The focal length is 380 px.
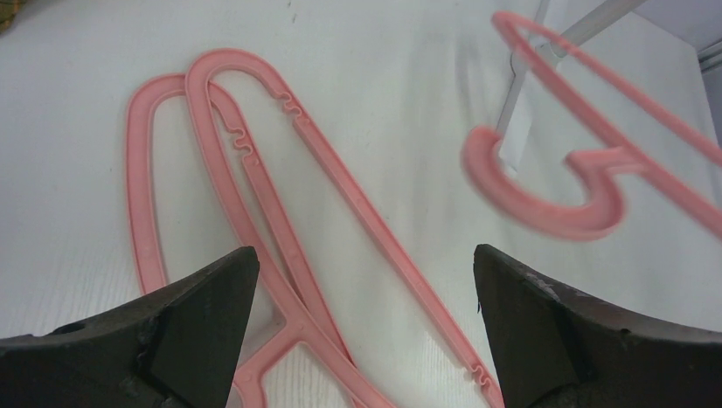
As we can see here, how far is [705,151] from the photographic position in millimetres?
627

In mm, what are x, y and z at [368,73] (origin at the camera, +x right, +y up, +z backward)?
(7, 126, -367)

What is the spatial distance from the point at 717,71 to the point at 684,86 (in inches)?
5.19

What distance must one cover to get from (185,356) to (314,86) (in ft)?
0.94

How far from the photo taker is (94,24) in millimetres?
277

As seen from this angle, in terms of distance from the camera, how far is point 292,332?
0.27 m

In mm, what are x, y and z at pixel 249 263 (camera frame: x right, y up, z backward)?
(-41, -22, -139)

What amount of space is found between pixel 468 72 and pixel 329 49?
0.546 ft

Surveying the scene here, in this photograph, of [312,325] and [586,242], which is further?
[586,242]

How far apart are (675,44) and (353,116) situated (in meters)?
0.70

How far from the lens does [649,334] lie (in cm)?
6.2

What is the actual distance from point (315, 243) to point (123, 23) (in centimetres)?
21.9

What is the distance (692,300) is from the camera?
19.67 inches

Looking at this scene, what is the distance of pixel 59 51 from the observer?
263mm

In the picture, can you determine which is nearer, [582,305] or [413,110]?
[582,305]

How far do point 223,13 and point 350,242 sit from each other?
221 mm

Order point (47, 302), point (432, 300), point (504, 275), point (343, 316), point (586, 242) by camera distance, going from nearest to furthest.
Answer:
point (504, 275), point (47, 302), point (343, 316), point (432, 300), point (586, 242)

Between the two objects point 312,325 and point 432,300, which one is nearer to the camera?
point 312,325

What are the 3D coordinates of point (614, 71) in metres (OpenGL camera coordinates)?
(0.386, 0.202, -0.562)

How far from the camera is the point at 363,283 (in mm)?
310

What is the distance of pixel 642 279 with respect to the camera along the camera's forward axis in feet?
1.52

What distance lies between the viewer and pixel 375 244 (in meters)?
0.32

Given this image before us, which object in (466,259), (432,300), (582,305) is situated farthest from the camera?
(466,259)
